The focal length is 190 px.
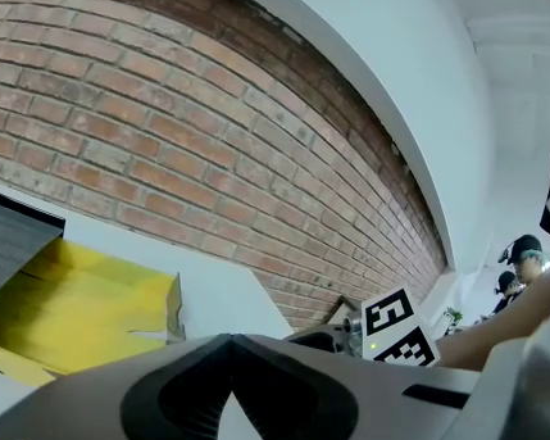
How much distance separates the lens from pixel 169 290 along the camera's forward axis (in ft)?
0.859

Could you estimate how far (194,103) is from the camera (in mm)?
407

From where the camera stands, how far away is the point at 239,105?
1.516 ft

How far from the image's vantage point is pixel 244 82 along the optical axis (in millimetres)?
450

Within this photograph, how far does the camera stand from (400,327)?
15.1 cm

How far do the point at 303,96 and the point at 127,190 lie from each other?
0.549 metres

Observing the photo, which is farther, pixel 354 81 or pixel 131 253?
pixel 354 81

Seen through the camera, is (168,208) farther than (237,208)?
No

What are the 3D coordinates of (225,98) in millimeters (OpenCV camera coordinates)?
(-111, -309, 439)

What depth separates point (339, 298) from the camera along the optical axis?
0.958m

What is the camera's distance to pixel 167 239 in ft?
1.521

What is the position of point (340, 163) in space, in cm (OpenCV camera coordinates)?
(23.0, -19.6, 68.0)

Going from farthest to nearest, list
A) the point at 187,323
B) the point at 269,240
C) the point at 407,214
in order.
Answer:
the point at 407,214 → the point at 269,240 → the point at 187,323

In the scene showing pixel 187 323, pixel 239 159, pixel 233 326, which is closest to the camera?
pixel 187 323

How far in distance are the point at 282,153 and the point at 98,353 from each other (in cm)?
59.0

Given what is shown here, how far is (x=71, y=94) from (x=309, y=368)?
607mm

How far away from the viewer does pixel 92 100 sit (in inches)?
11.16

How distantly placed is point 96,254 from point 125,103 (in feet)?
1.162

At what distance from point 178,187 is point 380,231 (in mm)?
912

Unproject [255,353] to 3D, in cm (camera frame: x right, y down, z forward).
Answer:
(-0.6, 6.0, 7.6)

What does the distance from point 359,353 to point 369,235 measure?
31.92 inches

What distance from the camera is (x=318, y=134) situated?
1.976 feet

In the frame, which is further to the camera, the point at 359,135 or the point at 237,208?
the point at 359,135
